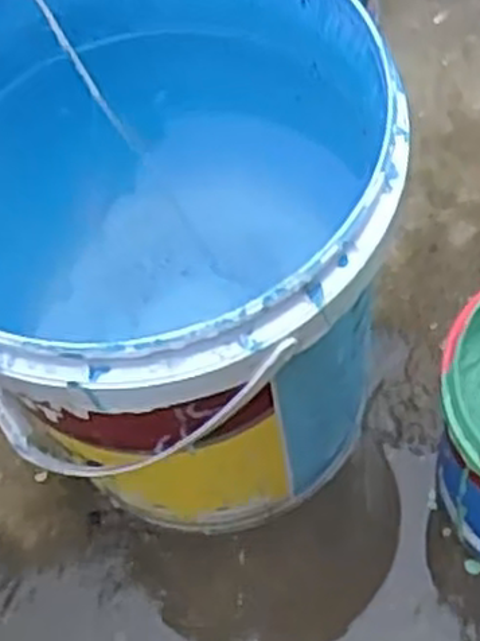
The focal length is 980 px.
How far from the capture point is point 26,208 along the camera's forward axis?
2.408 feet

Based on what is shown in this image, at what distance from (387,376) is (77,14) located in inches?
15.50

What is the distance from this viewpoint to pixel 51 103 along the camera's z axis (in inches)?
28.61

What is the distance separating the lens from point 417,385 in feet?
2.790

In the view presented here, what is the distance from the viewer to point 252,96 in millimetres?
727

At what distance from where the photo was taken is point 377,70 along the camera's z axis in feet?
1.885

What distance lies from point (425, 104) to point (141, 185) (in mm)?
376

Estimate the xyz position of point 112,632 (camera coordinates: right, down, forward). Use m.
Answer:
(-0.101, 0.248, 0.790)

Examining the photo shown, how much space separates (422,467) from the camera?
32.35 inches

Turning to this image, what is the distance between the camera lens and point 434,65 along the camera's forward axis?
1.036m

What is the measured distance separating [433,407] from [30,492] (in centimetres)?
34.7

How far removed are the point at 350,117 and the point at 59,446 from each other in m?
0.292

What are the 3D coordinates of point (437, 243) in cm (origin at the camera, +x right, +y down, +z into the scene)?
(18.8, -7.3, 91.7)

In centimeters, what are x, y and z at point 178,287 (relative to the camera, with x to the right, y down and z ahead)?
(-5.0, -2.7, 80.5)

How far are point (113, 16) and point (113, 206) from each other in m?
0.158

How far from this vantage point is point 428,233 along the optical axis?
923 mm

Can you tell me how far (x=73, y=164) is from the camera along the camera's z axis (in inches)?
29.84

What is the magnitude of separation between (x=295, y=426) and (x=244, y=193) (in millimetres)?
198
